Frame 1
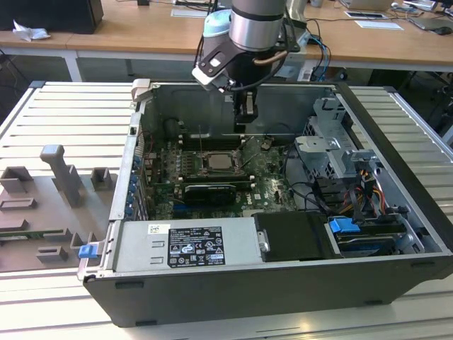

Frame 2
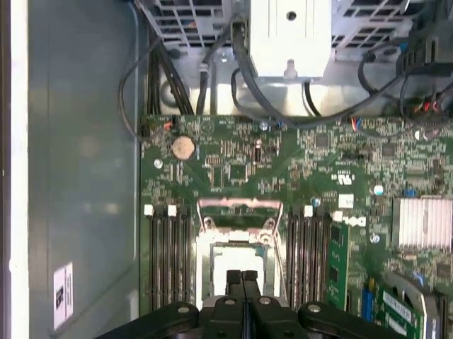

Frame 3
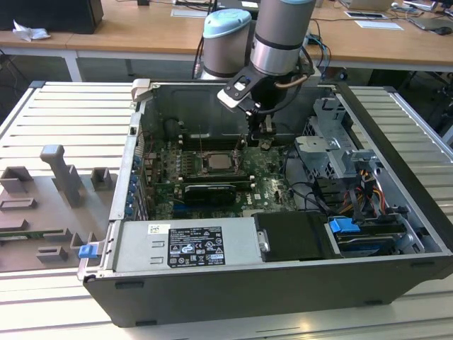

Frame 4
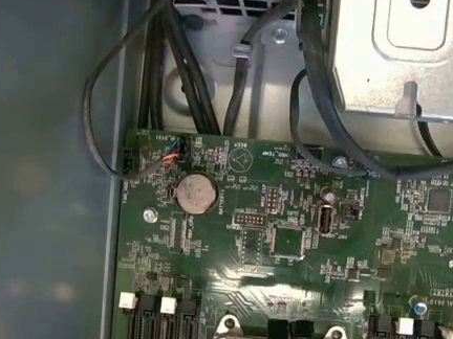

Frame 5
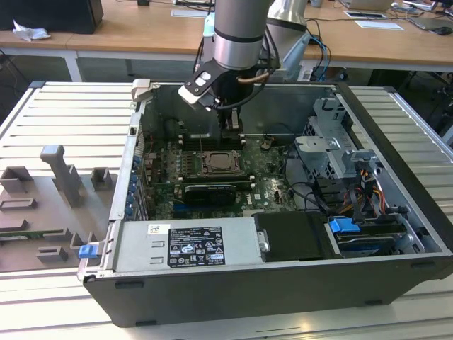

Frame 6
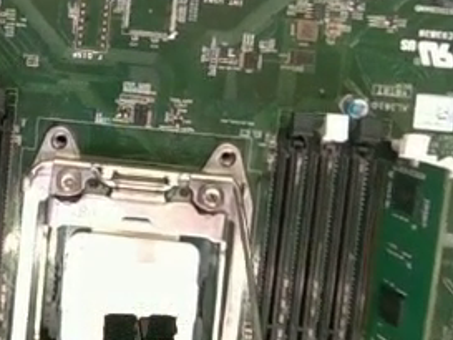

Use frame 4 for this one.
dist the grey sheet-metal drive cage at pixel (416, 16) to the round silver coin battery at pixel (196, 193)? 12.9 centimetres
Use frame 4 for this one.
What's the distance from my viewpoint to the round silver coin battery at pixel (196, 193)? 21.0 centimetres
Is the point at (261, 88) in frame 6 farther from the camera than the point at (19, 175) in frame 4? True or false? true
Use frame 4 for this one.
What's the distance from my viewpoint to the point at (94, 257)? 20.3 centimetres
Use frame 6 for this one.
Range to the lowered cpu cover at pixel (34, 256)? 21.7 centimetres
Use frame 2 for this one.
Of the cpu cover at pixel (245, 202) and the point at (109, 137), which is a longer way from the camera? the cpu cover at pixel (245, 202)
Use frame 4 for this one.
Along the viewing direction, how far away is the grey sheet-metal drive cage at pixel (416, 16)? 12.1 centimetres
